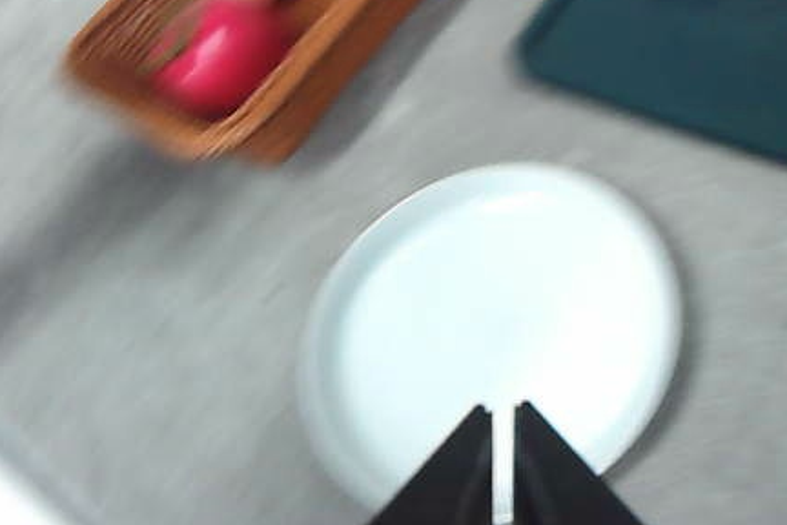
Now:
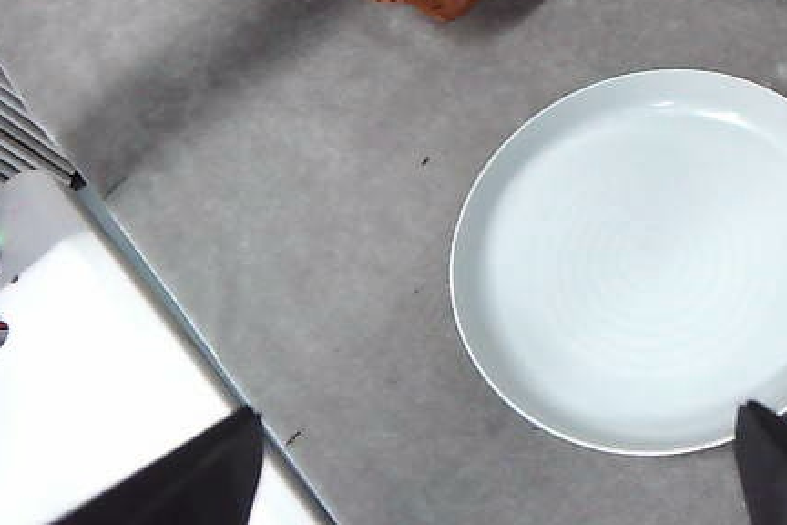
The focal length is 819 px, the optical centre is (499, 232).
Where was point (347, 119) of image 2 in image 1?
[194, 268]
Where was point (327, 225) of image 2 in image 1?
[185, 372]
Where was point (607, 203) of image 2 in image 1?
[445, 297]
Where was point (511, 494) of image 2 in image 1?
out of view
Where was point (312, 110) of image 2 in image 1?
[159, 266]
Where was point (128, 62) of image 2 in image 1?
out of view
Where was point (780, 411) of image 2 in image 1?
[620, 451]
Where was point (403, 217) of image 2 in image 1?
[259, 349]
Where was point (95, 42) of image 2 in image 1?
out of view
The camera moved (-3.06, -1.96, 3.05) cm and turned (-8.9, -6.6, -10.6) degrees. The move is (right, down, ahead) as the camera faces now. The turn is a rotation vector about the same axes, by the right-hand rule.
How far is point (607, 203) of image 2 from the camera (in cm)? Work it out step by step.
Match in image 1: (445, 297)
Lens distortion: small
Without the rotation = (445, 297) rotated by (8.9, 6.6, 10.6) degrees = (540, 168)
Shift in x = 540 − 607 = -67 px
Pixels from centre = 540 − 499 = 41 px
Depth = (focal length × move right − pixels from centre × move ahead) ÷ shift = (819 × (-3.06) − 41 × 3.05) ÷ (-67) = (-2506.14 − 125.05) ÷ (-67) = -2631.19 ÷ (-67) = 39.3 cm
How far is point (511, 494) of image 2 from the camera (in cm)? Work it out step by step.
Match in image 1: out of view, so can't triangulate
Depth ≈ 35.3 cm
